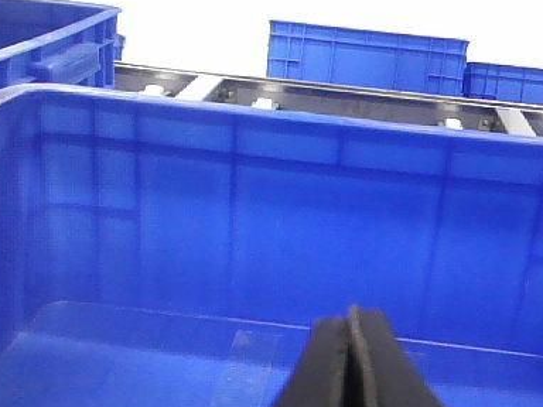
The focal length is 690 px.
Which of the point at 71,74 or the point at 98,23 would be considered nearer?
the point at 71,74

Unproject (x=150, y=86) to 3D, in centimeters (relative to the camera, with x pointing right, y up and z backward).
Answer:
(-19.0, 18.5, -112.3)

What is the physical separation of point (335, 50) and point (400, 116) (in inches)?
16.60

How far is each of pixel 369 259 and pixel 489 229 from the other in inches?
3.28

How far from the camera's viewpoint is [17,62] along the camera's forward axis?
564 mm

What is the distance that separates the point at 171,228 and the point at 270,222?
69 mm

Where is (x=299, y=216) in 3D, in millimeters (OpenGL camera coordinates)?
(19, -9, -470)

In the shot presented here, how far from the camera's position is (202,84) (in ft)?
3.57

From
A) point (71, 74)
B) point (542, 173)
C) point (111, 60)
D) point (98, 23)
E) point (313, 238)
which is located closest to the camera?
point (542, 173)

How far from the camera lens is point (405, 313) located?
0.49 m

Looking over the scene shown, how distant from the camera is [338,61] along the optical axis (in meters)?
1.49

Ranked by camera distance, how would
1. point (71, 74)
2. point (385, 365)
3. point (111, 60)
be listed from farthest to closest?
point (111, 60) → point (71, 74) → point (385, 365)

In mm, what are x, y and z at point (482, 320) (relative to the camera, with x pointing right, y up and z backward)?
(148, -82, -481)

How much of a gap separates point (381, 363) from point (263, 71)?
1482mm

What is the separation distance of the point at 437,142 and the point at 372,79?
108.0 centimetres

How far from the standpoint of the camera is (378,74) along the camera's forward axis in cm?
148.2

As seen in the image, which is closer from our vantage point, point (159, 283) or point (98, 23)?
point (159, 283)

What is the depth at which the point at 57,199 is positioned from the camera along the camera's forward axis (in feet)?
1.61

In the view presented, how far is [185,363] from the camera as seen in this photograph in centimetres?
46.8

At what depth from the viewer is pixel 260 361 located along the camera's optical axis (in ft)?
1.55

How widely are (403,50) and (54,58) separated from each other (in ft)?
3.25

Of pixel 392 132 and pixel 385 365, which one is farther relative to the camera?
pixel 392 132

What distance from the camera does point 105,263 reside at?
50.8 cm
